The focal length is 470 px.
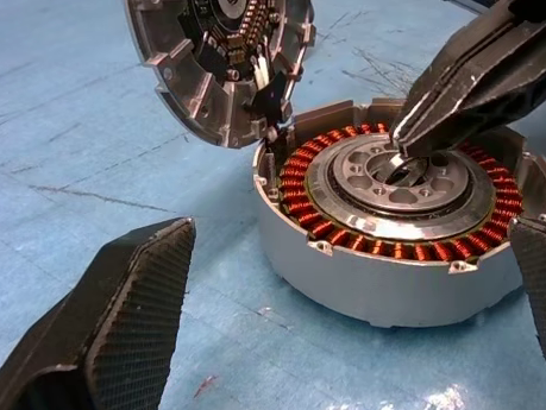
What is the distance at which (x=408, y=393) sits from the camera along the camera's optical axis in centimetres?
12.3

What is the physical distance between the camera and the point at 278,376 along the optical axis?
5.08 inches

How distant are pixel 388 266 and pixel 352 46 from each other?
23.3 centimetres

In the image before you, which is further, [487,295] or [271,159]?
[271,159]

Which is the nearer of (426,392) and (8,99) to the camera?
(426,392)

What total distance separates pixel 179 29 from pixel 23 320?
0.099 m

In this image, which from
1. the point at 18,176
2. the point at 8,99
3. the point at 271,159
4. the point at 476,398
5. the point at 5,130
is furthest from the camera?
the point at 8,99

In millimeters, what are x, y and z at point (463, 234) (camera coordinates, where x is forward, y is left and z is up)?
(129, -54, -9)

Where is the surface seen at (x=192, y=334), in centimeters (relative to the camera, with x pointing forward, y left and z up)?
(14.1, 2.3, -3.8)

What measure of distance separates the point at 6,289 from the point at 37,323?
10.4 centimetres

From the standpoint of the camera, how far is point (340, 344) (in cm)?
13.6

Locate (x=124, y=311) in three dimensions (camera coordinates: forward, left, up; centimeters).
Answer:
(7.1, 2.2, -1.6)

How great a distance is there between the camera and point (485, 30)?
141mm

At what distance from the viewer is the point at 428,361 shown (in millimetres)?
130

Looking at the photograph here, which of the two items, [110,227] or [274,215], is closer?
[274,215]

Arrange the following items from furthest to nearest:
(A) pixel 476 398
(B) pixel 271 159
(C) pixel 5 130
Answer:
(C) pixel 5 130
(B) pixel 271 159
(A) pixel 476 398

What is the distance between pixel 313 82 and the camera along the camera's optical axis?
0.268m

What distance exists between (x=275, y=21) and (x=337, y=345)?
10.9cm

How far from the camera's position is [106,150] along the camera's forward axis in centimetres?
22.0

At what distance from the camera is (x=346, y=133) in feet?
0.574

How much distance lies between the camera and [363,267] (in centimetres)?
11.6

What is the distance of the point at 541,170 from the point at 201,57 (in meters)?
0.110

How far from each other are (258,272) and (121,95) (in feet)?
0.510
